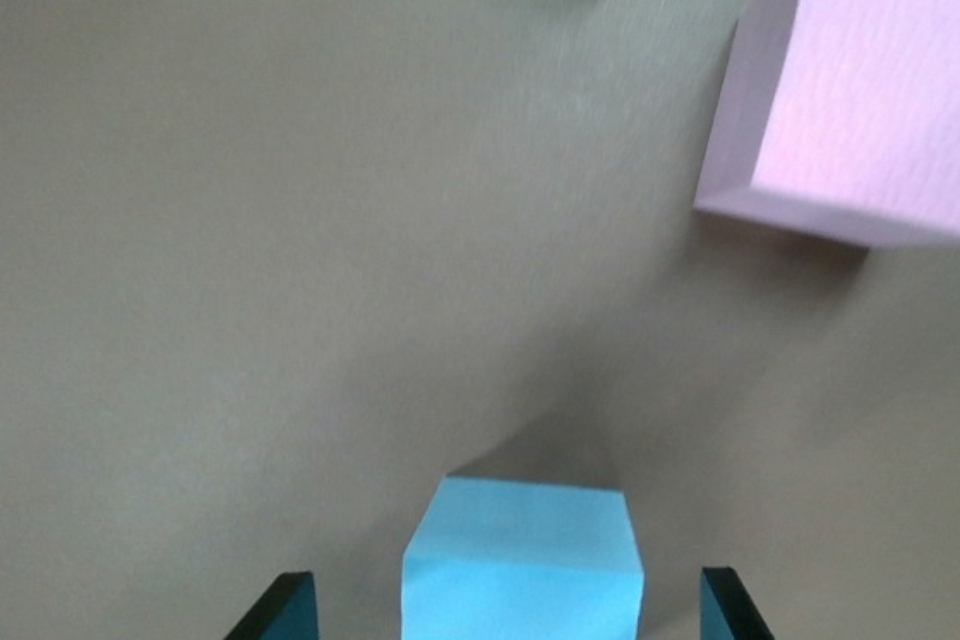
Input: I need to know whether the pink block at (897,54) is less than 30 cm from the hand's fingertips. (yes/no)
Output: yes
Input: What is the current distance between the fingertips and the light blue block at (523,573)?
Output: approx. 5 mm
